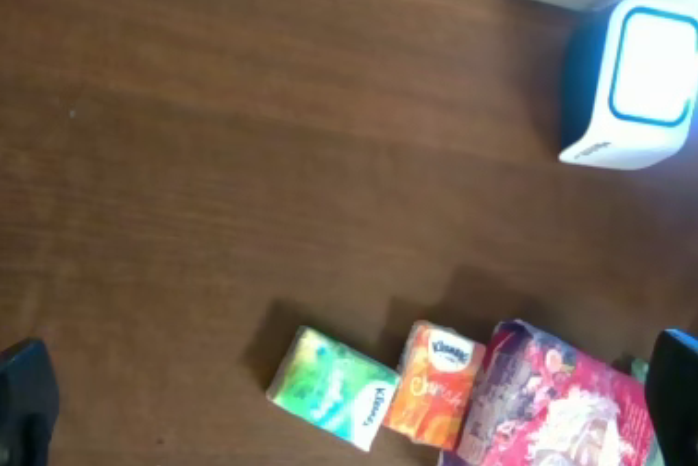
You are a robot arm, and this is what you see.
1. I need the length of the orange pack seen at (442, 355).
3.0 inches.
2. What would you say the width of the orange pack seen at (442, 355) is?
1.9 inches.
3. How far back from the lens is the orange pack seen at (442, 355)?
16.6 inches.
